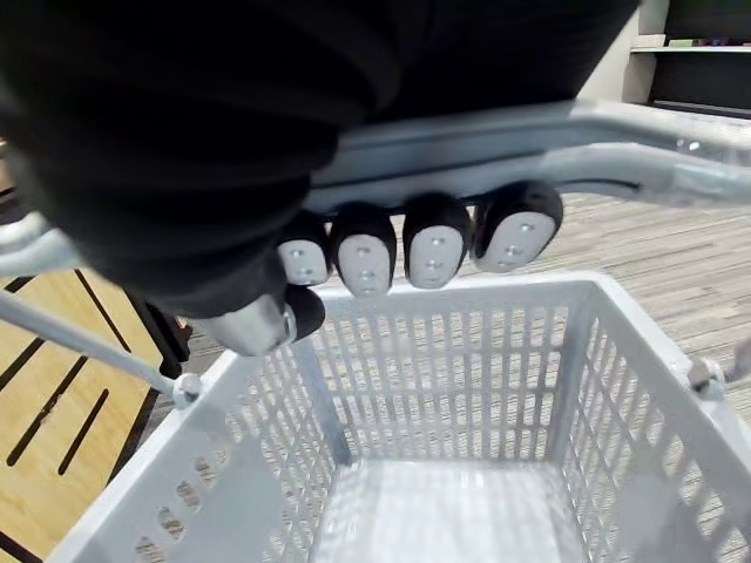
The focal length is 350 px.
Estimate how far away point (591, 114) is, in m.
0.069
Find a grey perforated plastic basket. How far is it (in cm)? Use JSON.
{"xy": [512, 419], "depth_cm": 32.7}
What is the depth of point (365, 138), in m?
0.074
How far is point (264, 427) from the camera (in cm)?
25.7
